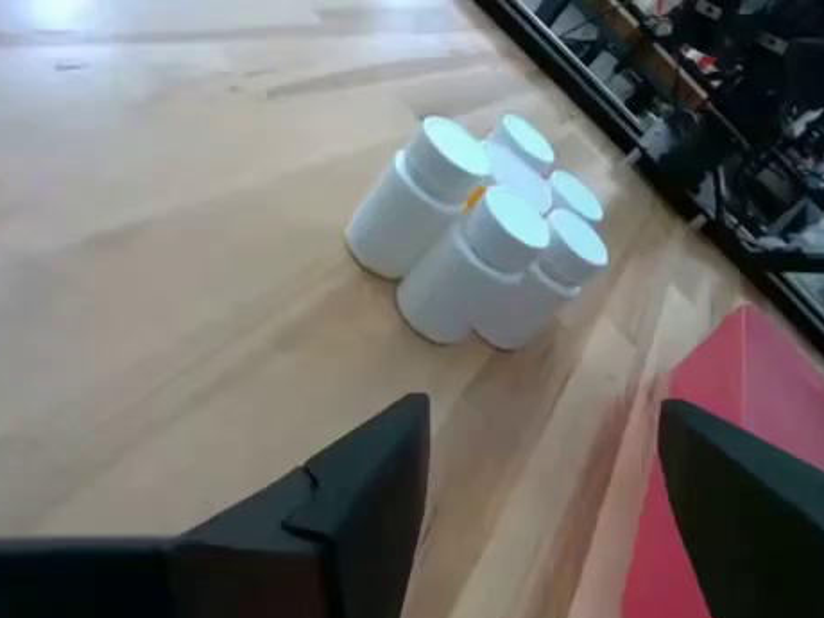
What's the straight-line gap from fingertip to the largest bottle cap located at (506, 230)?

~14 centimetres.

